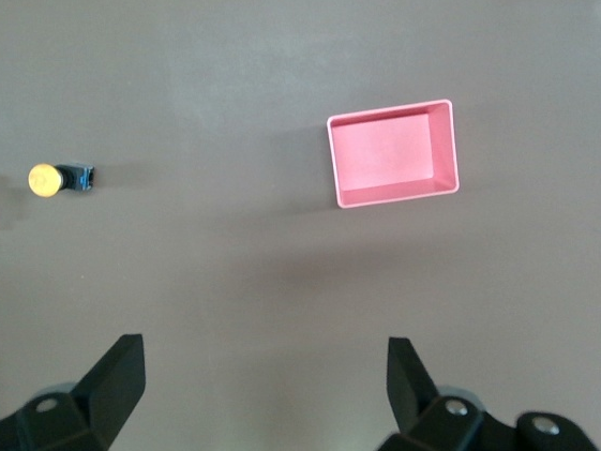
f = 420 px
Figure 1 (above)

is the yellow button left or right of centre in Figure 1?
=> left
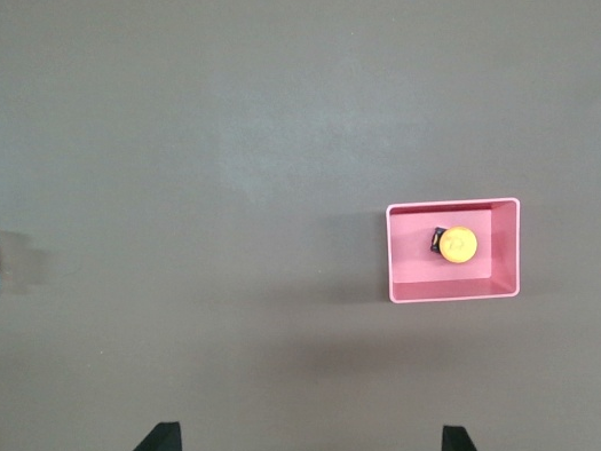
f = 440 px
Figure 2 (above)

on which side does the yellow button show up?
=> right
